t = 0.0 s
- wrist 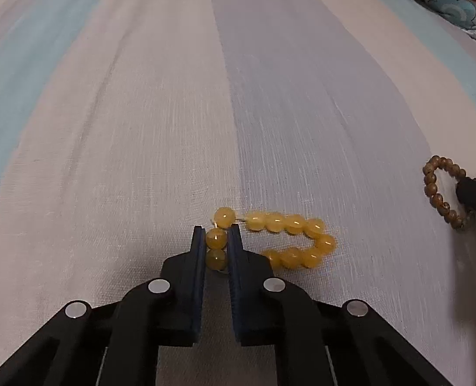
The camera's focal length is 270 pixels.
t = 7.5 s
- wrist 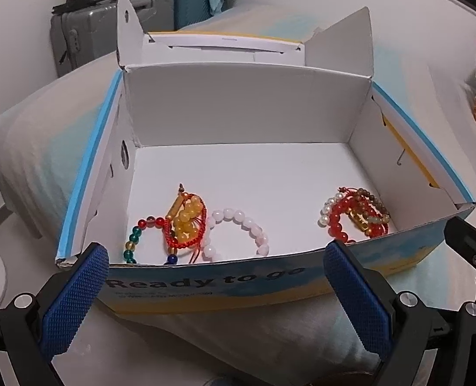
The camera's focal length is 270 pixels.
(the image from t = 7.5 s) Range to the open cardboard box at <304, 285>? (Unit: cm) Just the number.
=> 19.3
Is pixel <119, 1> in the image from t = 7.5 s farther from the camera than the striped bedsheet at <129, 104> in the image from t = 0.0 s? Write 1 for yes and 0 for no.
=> 1
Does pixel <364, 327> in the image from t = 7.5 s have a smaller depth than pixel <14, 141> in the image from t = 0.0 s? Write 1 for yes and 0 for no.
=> 1
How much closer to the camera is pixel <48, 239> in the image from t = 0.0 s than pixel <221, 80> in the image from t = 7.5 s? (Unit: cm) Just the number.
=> 18.5
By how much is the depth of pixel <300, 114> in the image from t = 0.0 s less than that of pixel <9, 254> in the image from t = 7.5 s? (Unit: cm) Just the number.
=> 53.0
